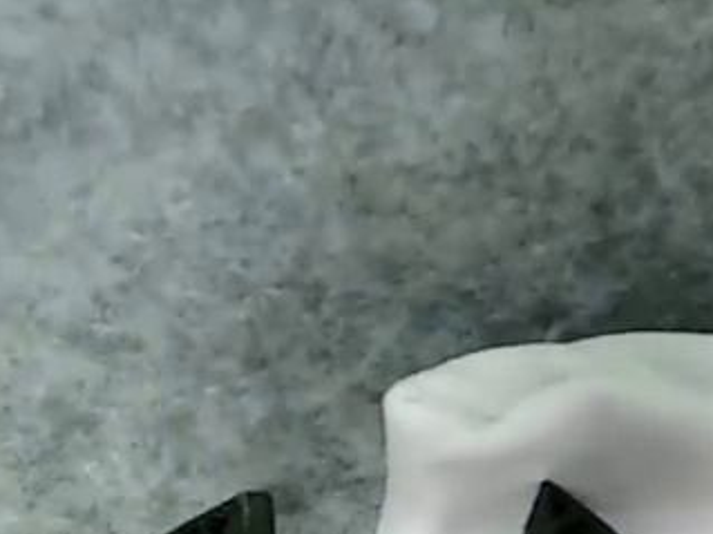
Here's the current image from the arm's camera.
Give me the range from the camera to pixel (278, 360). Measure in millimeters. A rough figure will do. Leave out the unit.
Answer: 115
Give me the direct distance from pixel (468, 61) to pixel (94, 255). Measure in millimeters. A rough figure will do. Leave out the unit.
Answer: 44
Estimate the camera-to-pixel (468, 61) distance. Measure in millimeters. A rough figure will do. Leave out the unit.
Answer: 103
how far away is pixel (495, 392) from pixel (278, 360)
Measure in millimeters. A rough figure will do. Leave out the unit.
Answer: 25
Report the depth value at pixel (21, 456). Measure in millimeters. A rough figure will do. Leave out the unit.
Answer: 118
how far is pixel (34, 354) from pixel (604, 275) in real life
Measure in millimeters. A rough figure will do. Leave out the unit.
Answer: 64
